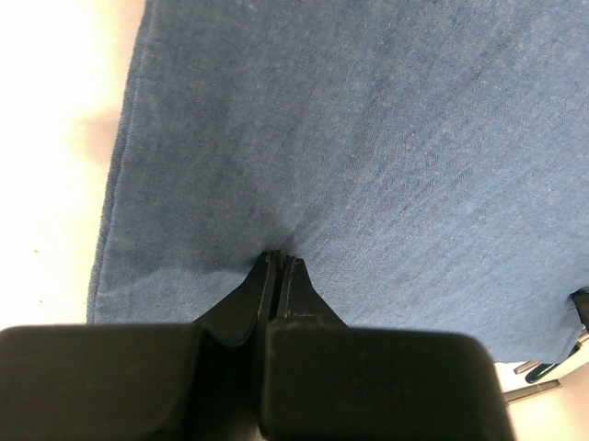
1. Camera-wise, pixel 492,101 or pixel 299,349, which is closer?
pixel 299,349
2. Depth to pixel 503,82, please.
126 mm
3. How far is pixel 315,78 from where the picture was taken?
102 mm
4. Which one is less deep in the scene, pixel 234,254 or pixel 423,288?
pixel 234,254
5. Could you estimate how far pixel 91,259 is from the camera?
118 mm
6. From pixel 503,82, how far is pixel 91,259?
153 mm
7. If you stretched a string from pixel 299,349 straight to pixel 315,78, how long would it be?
87 mm
